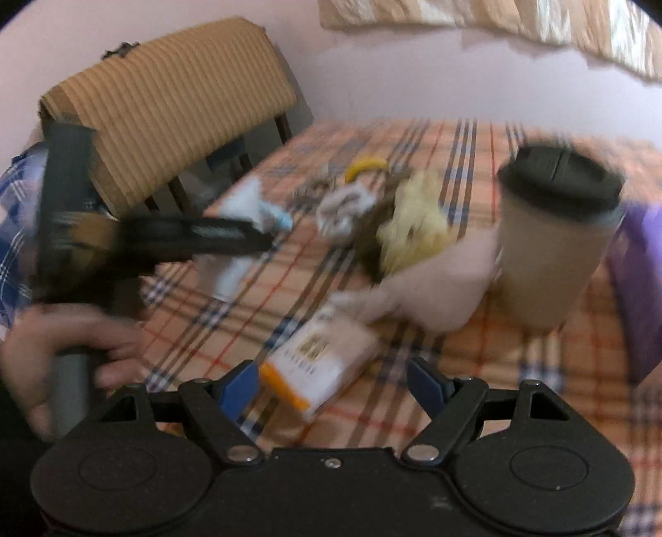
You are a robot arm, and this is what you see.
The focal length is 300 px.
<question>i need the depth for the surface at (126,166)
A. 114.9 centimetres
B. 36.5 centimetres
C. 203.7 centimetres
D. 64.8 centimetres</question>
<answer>D</answer>
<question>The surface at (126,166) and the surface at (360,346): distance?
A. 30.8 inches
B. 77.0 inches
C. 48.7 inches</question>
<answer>A</answer>
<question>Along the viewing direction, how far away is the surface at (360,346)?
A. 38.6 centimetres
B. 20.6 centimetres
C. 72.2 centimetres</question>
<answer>B</answer>
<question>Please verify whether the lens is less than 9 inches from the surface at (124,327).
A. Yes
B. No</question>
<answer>A</answer>
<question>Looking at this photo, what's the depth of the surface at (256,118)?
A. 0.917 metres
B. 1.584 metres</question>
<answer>A</answer>
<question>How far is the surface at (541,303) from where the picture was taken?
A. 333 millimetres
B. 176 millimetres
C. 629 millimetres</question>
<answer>B</answer>
